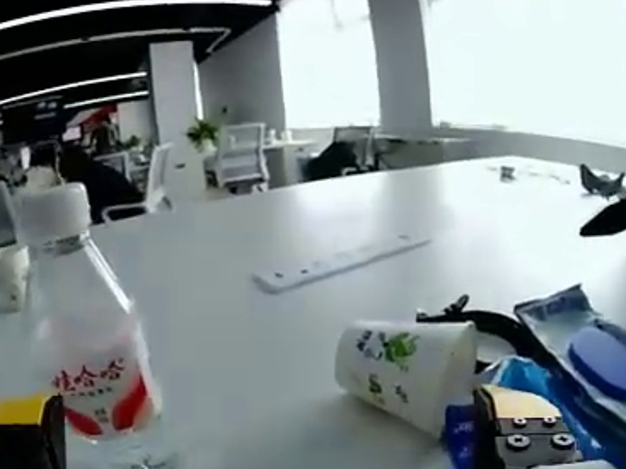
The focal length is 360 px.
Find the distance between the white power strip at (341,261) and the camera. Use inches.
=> Roughly 19.4 in from the viewpoint.
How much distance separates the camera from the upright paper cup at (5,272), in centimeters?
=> That's 34.5 cm.
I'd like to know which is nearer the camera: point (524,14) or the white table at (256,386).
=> The white table at (256,386) is closer to the camera.
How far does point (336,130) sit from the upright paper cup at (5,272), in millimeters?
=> approx 2920 mm
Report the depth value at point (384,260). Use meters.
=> Approximately 0.494 m.
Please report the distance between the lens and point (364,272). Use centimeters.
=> The depth is 45.9 cm.
